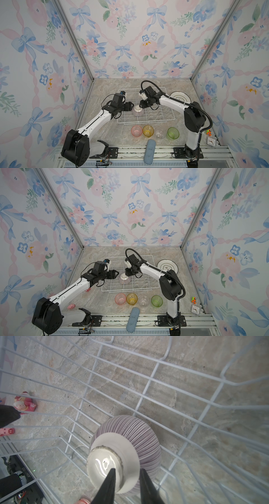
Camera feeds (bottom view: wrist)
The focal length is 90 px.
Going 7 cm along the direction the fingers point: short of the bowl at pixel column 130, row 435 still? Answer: No
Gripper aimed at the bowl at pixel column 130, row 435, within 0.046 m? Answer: Yes
